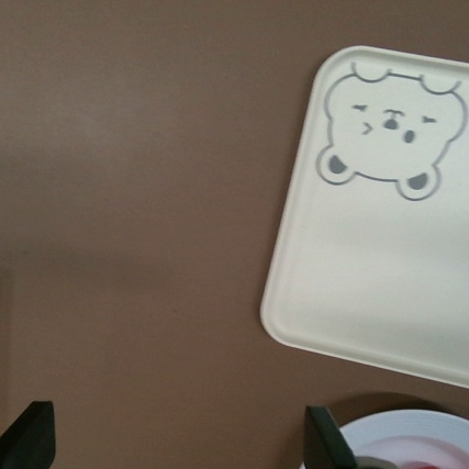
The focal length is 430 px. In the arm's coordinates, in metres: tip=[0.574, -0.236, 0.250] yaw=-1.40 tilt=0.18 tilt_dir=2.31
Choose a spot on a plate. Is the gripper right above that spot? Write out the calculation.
Plate: pixel (445, 440)
Where the gripper would land: (235, 284)
Error right in the picture: about 0.194 m
Error up in the picture: about -0.140 m
Picture right, in the arm's axes = (cos(yaw), sin(yaw)) = (cos(-1.40), sin(-1.40)) = (0.170, -0.985)
Picture up, in the arm's axes = (-sin(yaw), cos(yaw)) = (0.985, 0.170)
Move = error right * picture right + error up * picture up = 0.194 * (0.170, -0.985) + (-0.140) * (0.985, 0.170) = (-0.105, -0.215) m
Target = tip + move = (0.574, -0.236) + (-0.105, -0.215) = (0.469, -0.451) m
Distance to move = sqrt((-0.105)^2 + (-0.215)^2) = 0.239 m
Lined up (within 0.02 m)? 0.239 >= 0.02, so no
